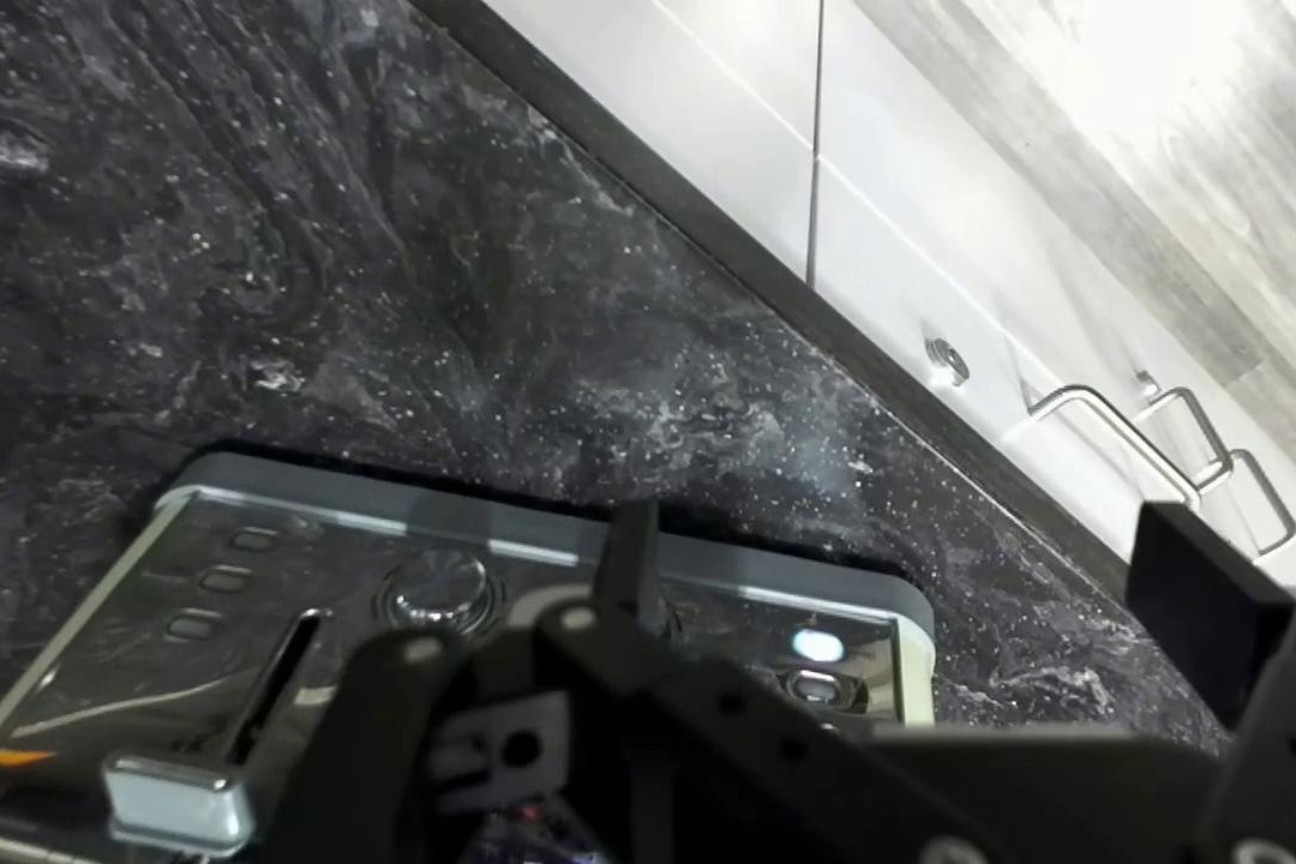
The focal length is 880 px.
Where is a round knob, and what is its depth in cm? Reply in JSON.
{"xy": [438, 583], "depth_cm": 26.0}
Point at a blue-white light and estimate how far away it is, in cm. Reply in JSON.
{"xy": [817, 646], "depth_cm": 29.4}
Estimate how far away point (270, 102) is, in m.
0.236
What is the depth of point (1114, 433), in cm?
44.1
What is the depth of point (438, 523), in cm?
29.0
